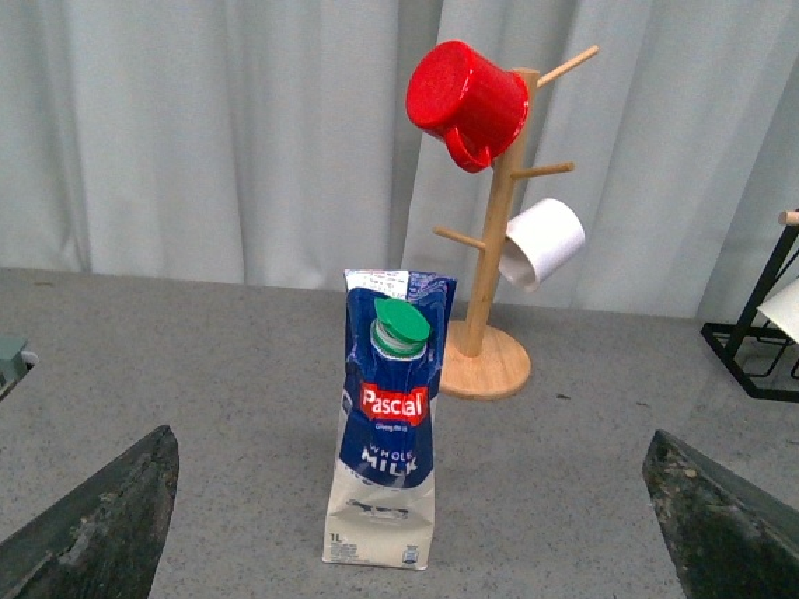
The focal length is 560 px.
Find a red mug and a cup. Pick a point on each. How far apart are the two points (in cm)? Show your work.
Red mug: at (470, 101), depth ~ 39.7 cm
Cup: at (544, 234), depth ~ 51.8 cm
Gap in the image plane ~ 11.8 cm
Depth gap = 51.8 - 39.7 = 12.1 cm
Total distance = sqrt(gap in the image plane**2 + depth gap**2) = sqrt(11.8**2 + 12.1**2) = 16.9 cm
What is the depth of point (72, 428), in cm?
49.2
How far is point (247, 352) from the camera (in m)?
0.60
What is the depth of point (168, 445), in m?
0.10
